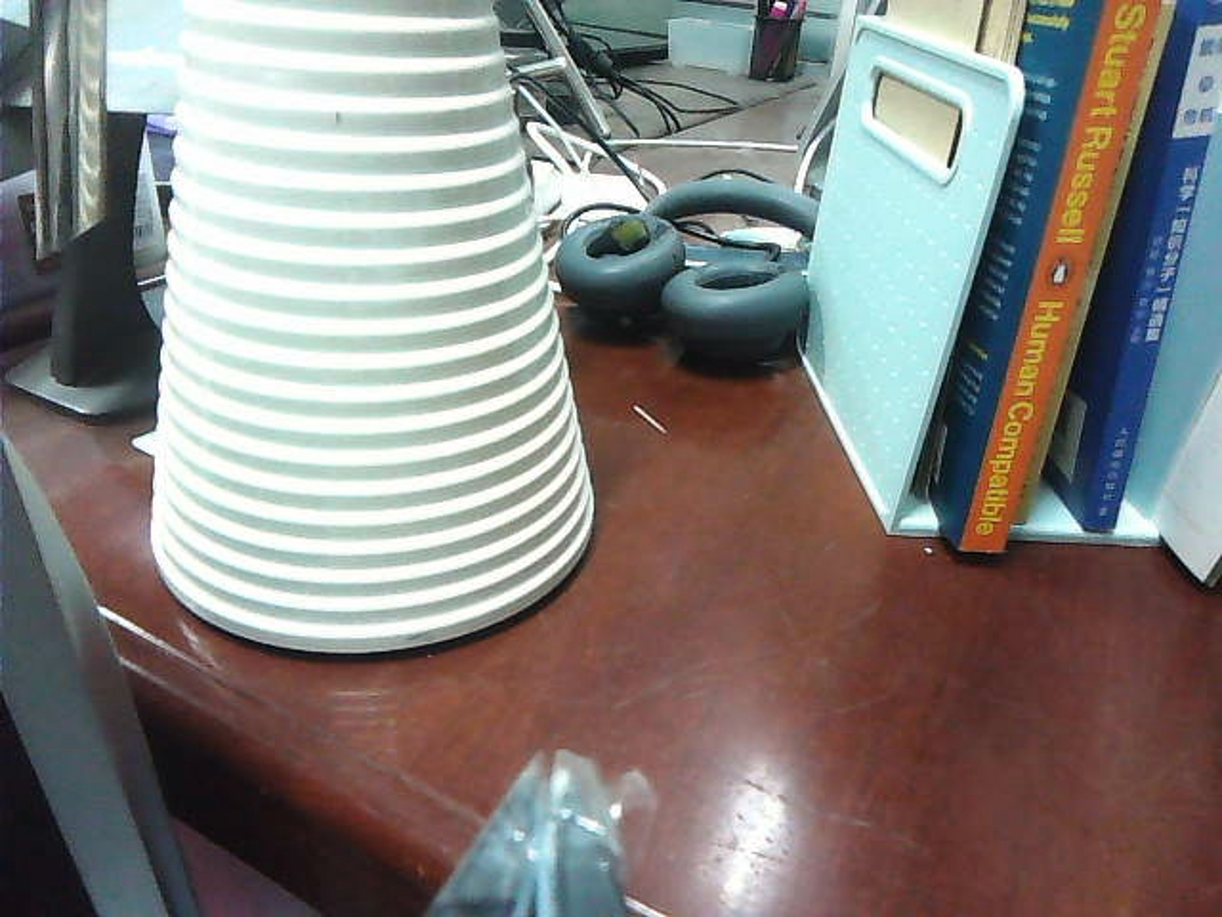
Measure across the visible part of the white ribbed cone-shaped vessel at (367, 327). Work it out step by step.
True span ~ 12.4 cm
Opposite edges: (163, 327), (558, 327)
Span in the image = 558 - 163 = 395 px
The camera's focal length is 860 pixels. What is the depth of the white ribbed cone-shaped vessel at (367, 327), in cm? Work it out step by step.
Distance = focal length * true span / span in the image = 860 * 12.4 / 395 = 27.0 cm
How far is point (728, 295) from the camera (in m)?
0.478
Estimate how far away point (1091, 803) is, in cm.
25.9
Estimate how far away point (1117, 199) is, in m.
0.309
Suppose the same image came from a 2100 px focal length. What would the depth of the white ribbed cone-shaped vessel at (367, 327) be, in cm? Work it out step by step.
Distance = focal length * true span / span in the image = 2100 * 12.4 / 395 = 65.9 cm
